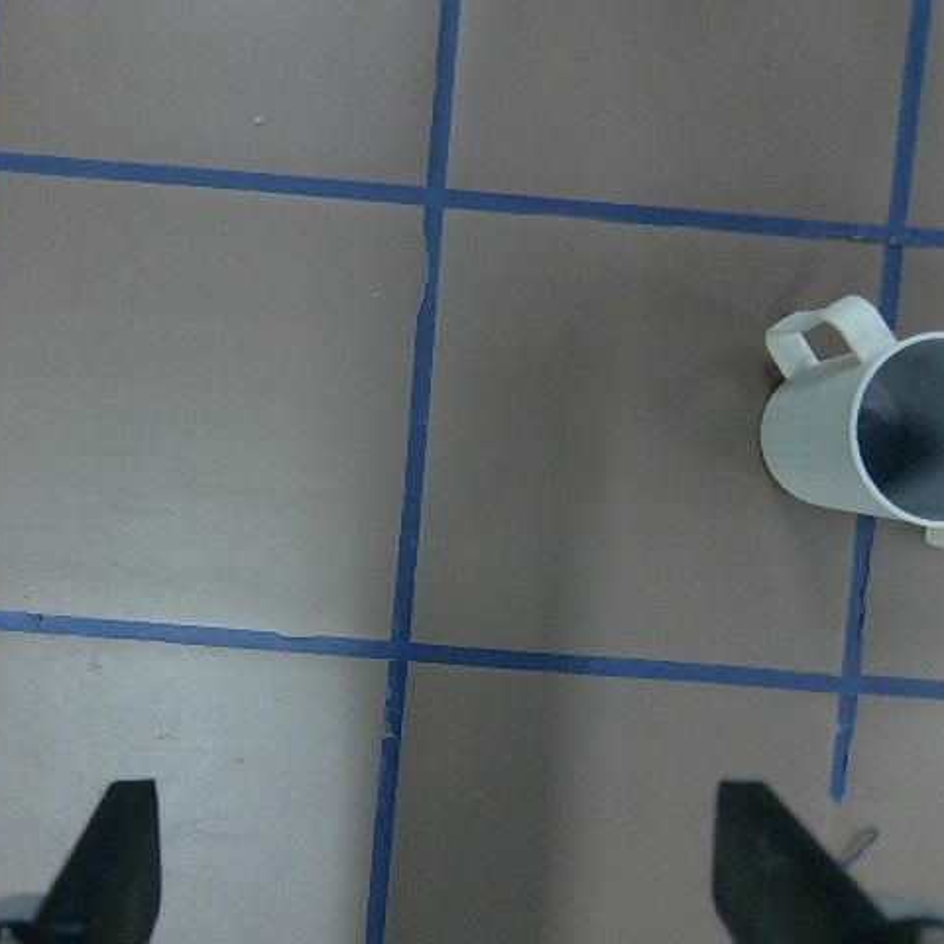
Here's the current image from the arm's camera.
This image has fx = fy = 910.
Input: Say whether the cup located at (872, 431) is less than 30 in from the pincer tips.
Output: Yes.
